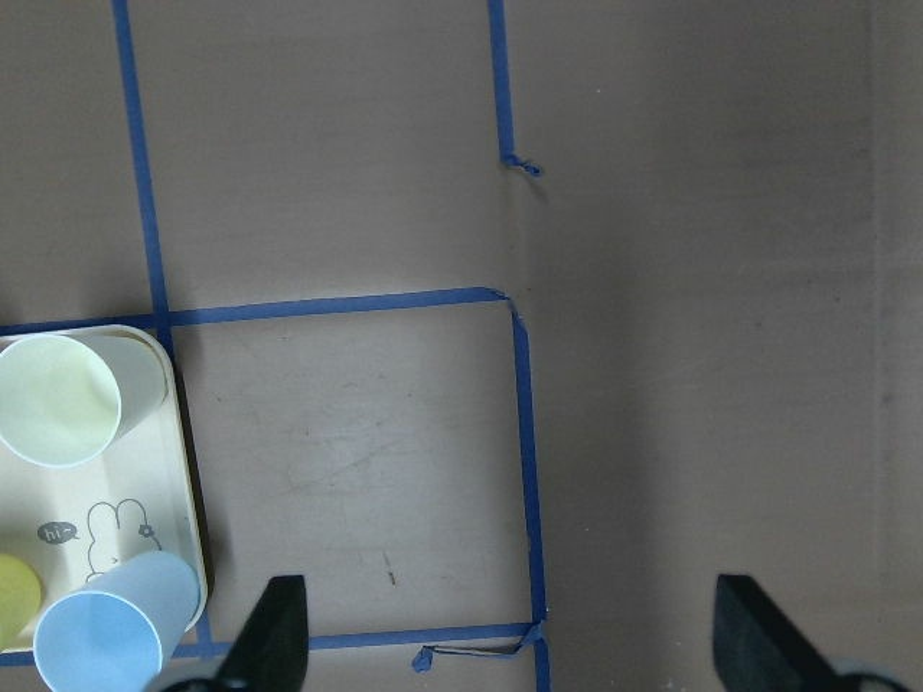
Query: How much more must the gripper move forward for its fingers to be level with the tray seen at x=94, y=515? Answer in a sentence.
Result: The forward distance from the fingertips along the gripper's pointing direction to the tray seen at x=94, y=515 is 11.8 in.
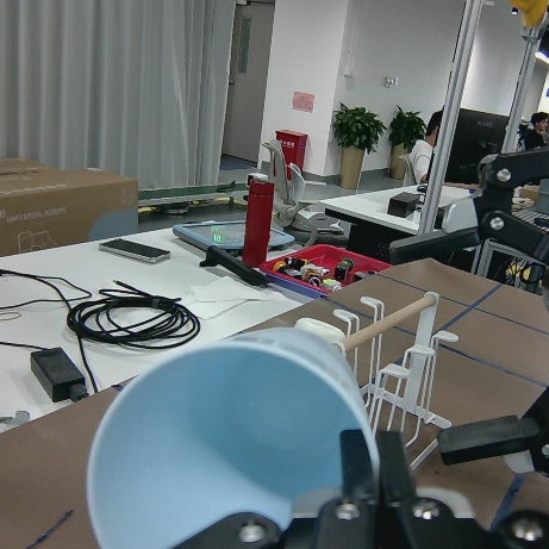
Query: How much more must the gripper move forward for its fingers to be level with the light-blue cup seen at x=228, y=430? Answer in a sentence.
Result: The forward distance from the fingertips along the gripper's pointing direction to the light-blue cup seen at x=228, y=430 is 1.7 in.
